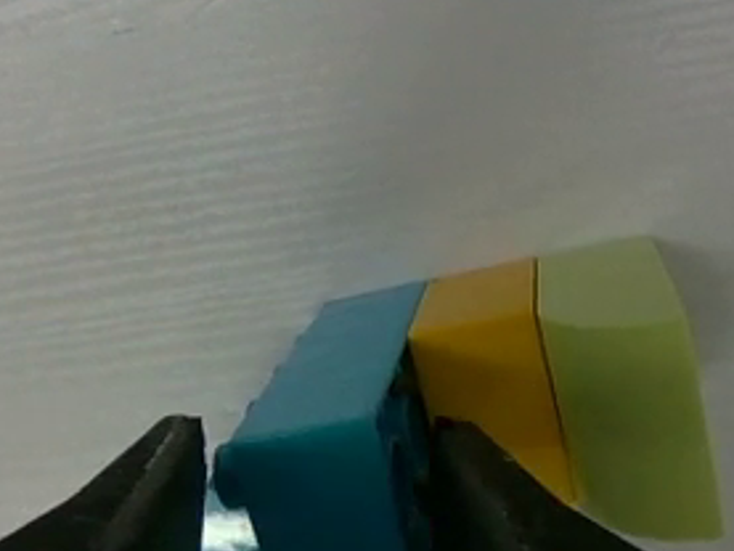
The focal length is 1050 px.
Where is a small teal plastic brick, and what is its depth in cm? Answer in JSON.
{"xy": [327, 456], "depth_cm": 12.7}
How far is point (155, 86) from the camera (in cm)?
18.5
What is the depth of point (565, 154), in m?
0.174
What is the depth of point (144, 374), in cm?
20.0
